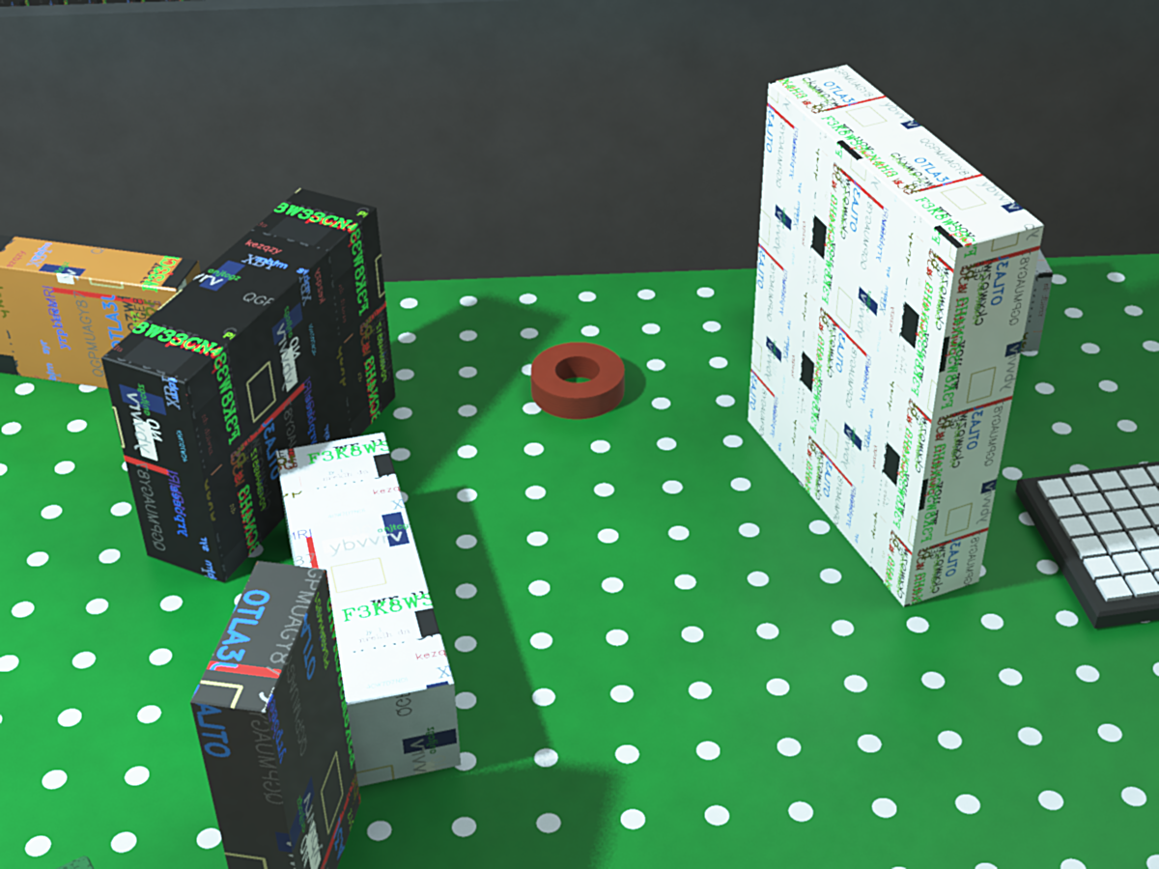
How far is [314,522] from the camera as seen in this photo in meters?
1.02

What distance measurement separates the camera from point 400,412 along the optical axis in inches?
47.87

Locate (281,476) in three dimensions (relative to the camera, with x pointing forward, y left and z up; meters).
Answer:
(1.057, 0.184, -0.026)

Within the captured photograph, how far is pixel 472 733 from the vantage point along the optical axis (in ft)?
3.22

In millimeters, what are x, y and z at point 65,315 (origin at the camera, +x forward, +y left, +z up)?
(1207, 362, 84)

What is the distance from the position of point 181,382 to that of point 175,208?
0.62 meters

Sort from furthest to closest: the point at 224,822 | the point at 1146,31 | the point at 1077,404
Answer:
the point at 1146,31
the point at 1077,404
the point at 224,822

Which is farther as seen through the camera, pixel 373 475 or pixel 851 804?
pixel 373 475

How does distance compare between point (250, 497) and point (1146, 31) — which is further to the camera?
point (1146, 31)

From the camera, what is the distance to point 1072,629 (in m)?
1.04

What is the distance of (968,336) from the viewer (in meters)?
0.94

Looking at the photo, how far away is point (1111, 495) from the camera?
3.642 feet

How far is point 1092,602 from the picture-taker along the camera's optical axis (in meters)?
1.04

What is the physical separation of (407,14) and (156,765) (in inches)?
28.97

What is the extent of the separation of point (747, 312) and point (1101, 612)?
0.39 m

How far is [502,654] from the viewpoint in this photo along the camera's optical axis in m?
1.03

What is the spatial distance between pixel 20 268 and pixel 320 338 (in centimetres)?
24.1

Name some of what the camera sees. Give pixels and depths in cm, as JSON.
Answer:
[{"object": "box", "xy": [251, 378], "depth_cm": 104.6}]
